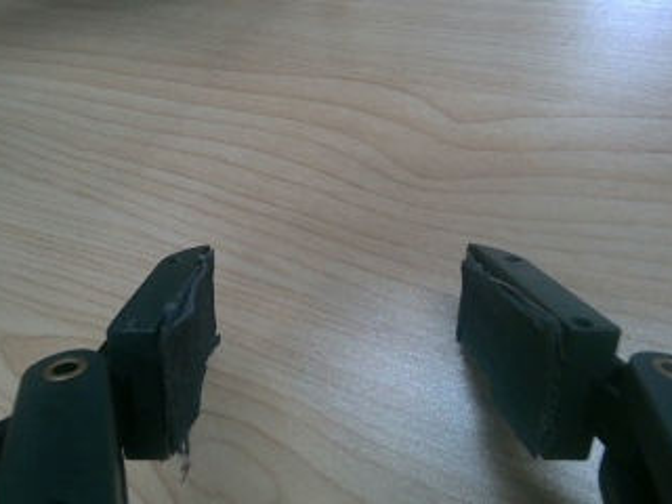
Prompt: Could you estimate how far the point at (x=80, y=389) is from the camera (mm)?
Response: About 58 millimetres.

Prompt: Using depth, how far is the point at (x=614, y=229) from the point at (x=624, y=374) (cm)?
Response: About 6.6 centimetres.

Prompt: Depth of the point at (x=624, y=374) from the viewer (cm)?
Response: About 6.7 centimetres.

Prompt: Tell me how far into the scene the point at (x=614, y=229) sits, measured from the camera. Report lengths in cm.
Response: About 12.1 centimetres.

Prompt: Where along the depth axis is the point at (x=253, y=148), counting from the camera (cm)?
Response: About 16.0 centimetres.

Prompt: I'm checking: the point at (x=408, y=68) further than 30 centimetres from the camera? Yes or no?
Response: No.

